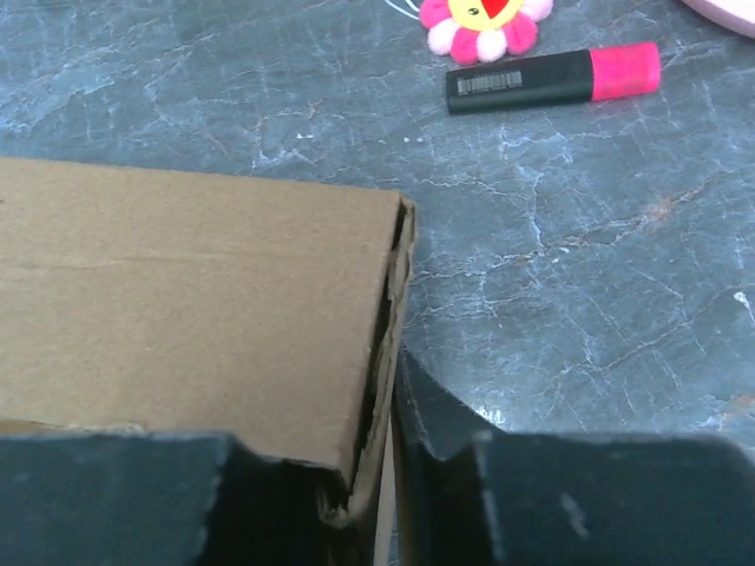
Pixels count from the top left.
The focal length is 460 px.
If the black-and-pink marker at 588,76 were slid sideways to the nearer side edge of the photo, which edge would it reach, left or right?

right

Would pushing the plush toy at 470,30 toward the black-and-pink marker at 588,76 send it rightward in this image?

yes

